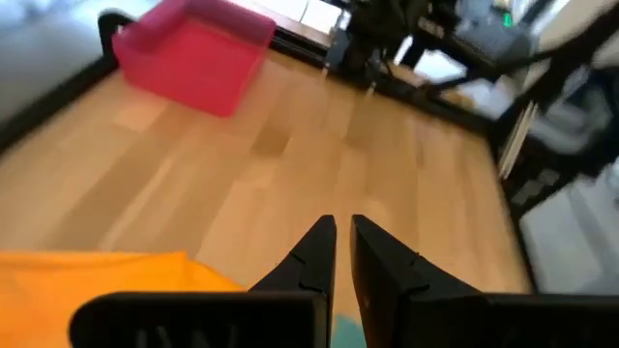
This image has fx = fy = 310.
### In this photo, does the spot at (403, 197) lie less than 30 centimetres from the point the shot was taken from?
Nope.

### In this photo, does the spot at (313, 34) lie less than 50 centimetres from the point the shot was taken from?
Nope.

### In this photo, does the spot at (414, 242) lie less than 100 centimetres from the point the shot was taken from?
Yep.

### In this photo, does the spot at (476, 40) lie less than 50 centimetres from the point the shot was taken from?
Nope.

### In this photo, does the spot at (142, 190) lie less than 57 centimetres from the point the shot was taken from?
Yep.

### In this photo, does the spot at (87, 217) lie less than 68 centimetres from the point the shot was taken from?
Yep.

